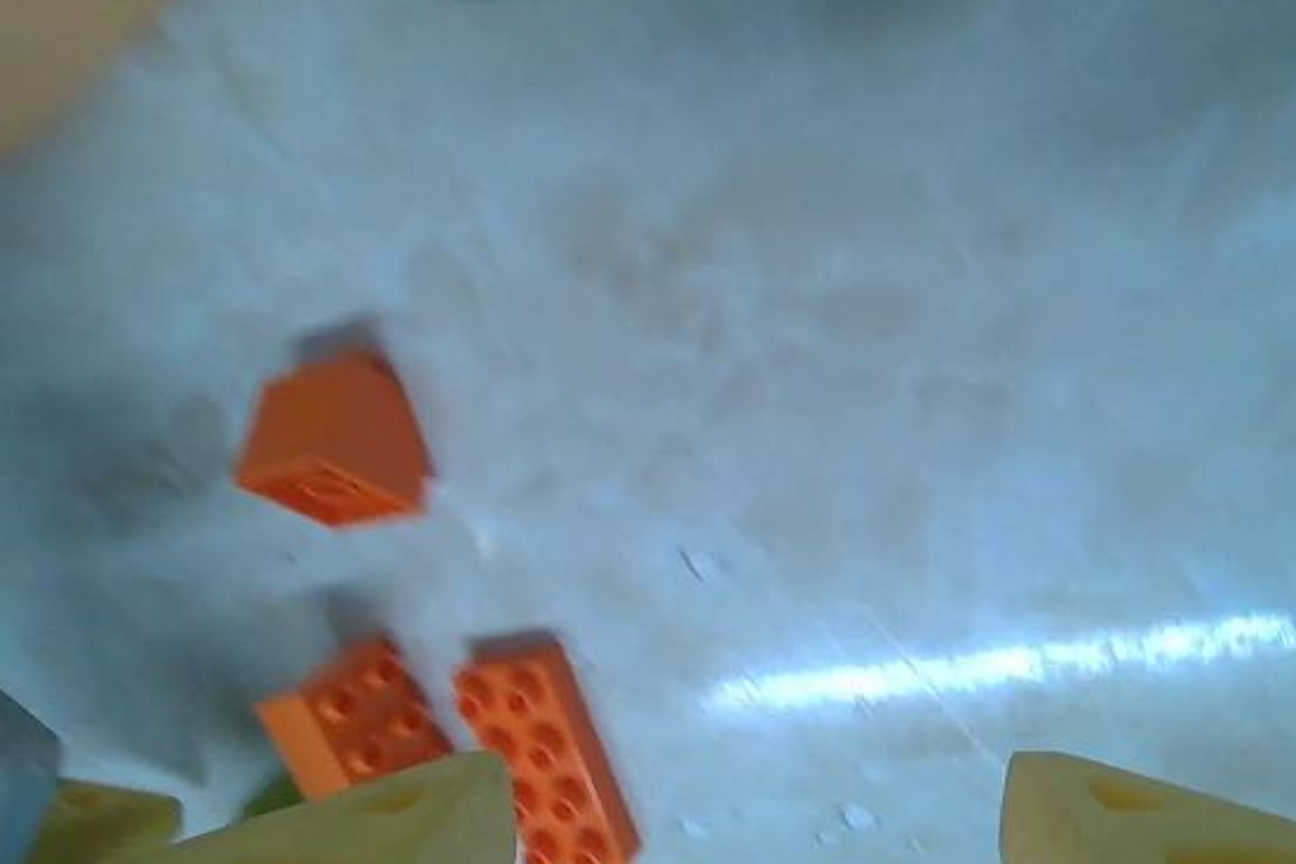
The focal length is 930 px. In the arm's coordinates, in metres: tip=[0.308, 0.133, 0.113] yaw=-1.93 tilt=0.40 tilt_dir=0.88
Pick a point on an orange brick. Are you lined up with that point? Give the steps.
Orange brick: pixel (520, 698)
Going straight down, the gripper lands at: (950, 468)
Error right in the picture ~ -0.101 m
Error up in the picture ~ -0.071 m
Picture right, in the arm's axes = (cos(yaw), sin(yaw)) = (cos(-1.93), sin(-1.93)) = (-0.352, -0.936)
Picture up, in the arm's axes = (-sin(yaw), cos(yaw)) = (0.936, -0.352)
Move = error right * picture right + error up * picture up = -0.101 * (-0.352, -0.936) + (-0.071) * (0.936, -0.352) = (-0.031, 0.120) m
Target = tip + move = (0.308, 0.133) + (-0.031, 0.120) = (0.277, 0.253) m
Length of the move = sqrt((-0.031)**2 + 0.120**2) = 0.124 m
Lined up (within 0.02 m)? 0.124 >= 0.02, so no
